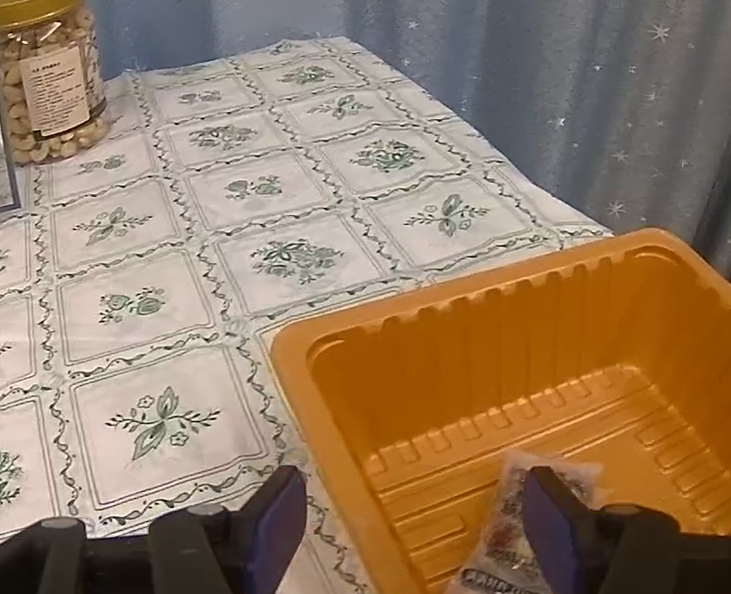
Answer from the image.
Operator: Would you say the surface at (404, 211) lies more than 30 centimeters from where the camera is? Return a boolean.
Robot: true
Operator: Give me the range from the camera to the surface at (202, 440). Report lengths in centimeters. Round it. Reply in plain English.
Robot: The z-distance from the camera to the surface at (202, 440) is 30 centimeters.
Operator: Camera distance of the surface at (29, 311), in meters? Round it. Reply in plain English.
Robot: From the viewpoint of this photo, the surface at (29, 311) is 0.35 meters away.
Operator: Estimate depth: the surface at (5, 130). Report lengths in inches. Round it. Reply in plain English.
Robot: The camera is separated from the surface at (5, 130) by 16 inches.
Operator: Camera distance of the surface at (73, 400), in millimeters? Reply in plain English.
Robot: From the lens, the surface at (73, 400) is about 308 millimeters away.
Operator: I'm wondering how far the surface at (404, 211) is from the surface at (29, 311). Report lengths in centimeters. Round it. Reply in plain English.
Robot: In the real scene, the surface at (29, 311) and the surface at (404, 211) are separated by 24 centimeters, point to point.
